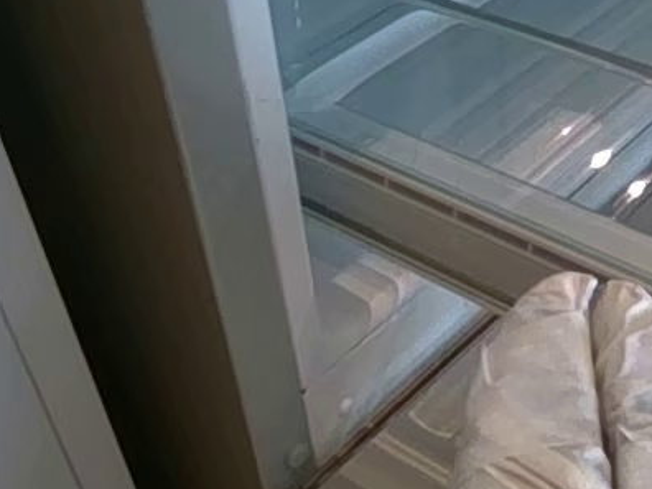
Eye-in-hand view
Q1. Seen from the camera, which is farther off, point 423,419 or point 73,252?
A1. point 423,419

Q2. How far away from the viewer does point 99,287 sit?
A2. It's about 15.0 in away.

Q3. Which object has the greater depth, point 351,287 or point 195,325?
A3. That would be point 351,287.

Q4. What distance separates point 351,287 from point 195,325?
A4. approx 3.3 in

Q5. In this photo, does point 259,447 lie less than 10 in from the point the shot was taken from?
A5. No.

